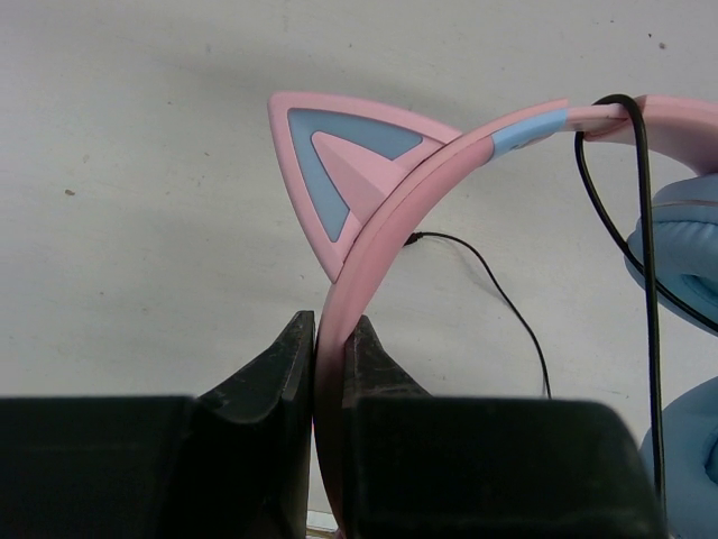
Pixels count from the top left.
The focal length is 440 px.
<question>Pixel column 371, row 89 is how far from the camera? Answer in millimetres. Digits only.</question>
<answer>365</answer>
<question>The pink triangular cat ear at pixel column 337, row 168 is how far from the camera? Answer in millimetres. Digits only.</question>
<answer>120</answer>
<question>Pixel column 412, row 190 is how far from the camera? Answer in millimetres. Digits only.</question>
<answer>118</answer>
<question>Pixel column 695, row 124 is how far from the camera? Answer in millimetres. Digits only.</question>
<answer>125</answer>
